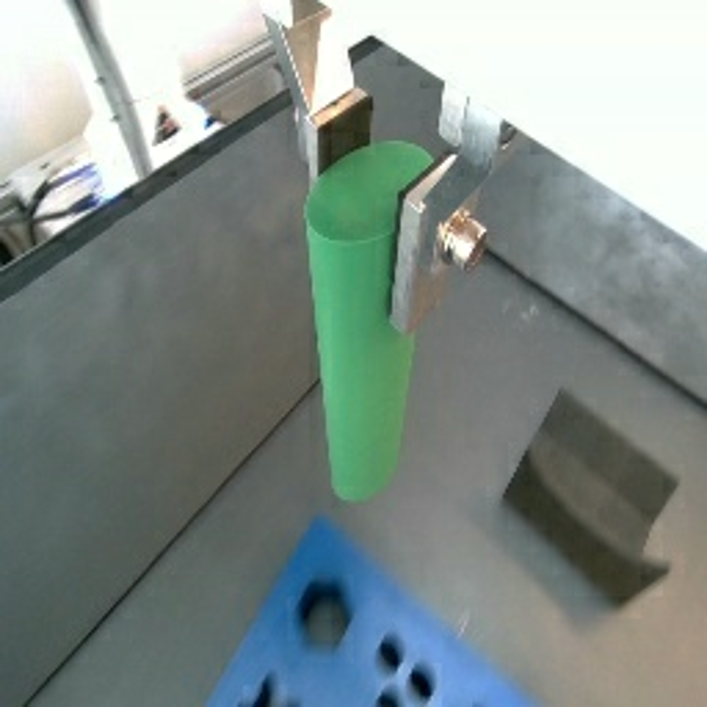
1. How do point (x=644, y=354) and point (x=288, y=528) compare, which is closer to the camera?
point (x=288, y=528)
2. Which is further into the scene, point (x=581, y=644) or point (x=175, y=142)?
point (x=175, y=142)
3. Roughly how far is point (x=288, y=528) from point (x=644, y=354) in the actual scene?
43 cm
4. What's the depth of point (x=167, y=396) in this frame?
40 cm
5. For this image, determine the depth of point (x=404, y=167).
14 cm
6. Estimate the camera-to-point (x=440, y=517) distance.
42 cm
